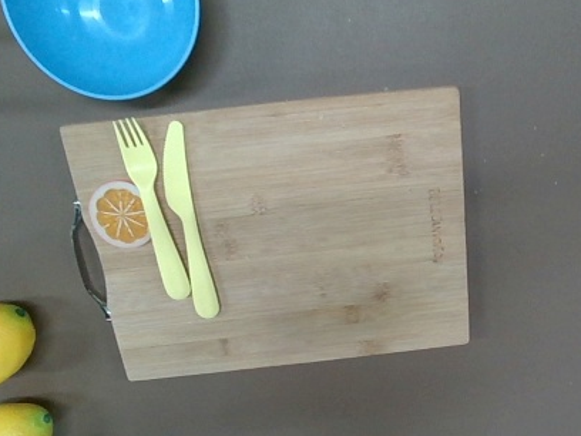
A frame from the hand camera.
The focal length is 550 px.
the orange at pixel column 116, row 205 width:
0.047 metres.
